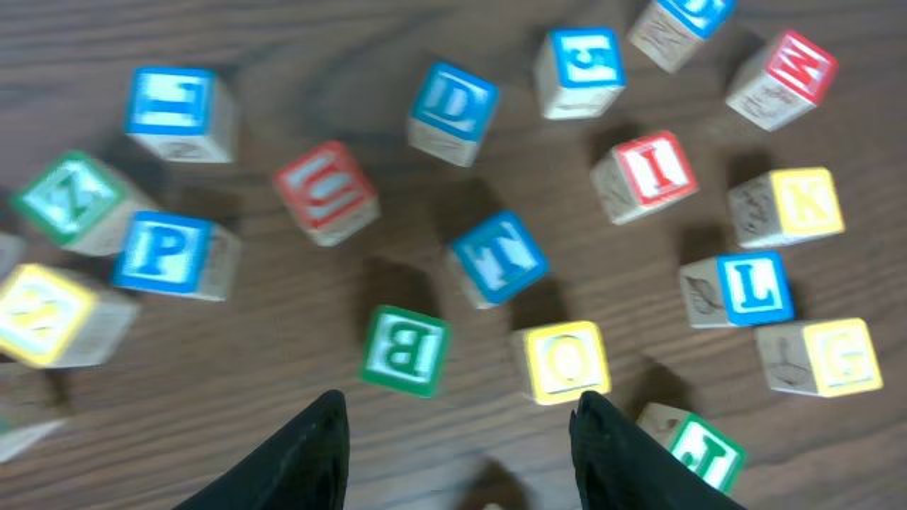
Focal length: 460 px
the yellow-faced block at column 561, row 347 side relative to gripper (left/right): right
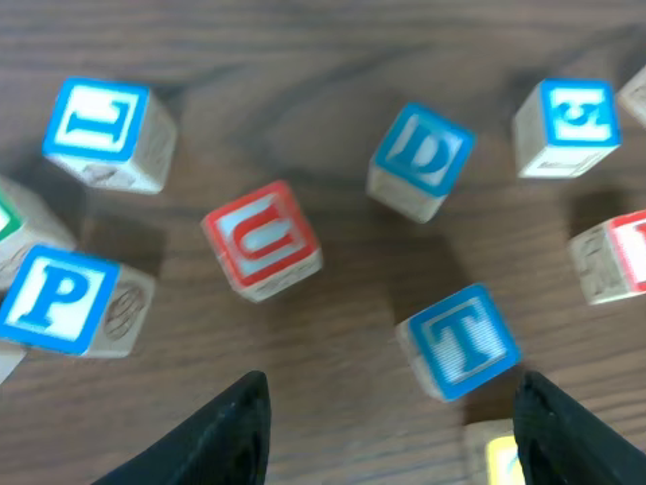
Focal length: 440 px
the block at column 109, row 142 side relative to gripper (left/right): left
